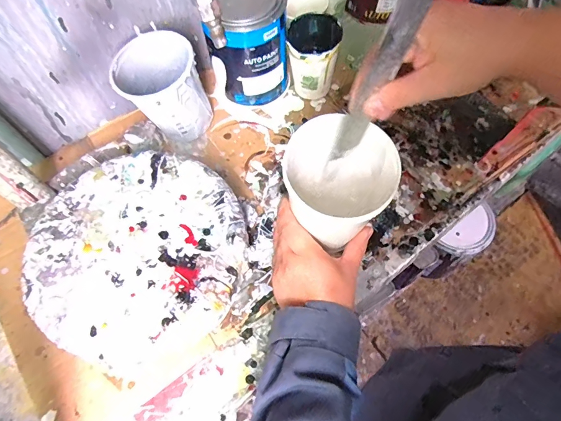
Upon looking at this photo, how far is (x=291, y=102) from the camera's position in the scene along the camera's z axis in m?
0.55

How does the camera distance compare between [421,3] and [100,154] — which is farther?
[100,154]

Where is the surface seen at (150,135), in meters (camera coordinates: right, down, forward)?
(-0.171, -0.099, 0.497)

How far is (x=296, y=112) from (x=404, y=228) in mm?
223

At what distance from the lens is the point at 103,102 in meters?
0.52

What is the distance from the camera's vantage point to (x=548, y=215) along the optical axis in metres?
1.40

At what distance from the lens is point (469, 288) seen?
1.30 meters

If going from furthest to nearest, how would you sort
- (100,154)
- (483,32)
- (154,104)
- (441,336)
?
(441,336) > (100,154) > (154,104) > (483,32)

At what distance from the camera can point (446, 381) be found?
348 mm

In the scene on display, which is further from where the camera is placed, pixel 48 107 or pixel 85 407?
pixel 48 107

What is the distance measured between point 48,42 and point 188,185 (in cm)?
22.5

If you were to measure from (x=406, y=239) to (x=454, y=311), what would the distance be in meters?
0.99

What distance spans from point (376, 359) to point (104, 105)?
108.8 centimetres

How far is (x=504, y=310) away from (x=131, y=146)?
132.1cm

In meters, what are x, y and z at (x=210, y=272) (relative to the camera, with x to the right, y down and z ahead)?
(-0.069, 0.060, 0.368)

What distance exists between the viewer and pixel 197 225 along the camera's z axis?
1.280ft

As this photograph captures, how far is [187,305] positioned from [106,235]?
11.7 centimetres

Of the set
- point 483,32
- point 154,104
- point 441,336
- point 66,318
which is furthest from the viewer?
point 441,336

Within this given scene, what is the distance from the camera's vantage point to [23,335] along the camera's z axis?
16.10 inches

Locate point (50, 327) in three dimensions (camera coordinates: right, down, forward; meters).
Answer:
(-0.214, 0.109, 0.351)

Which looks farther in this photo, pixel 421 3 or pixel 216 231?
pixel 216 231

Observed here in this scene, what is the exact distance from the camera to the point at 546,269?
1.33 metres

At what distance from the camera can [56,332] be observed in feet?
1.14
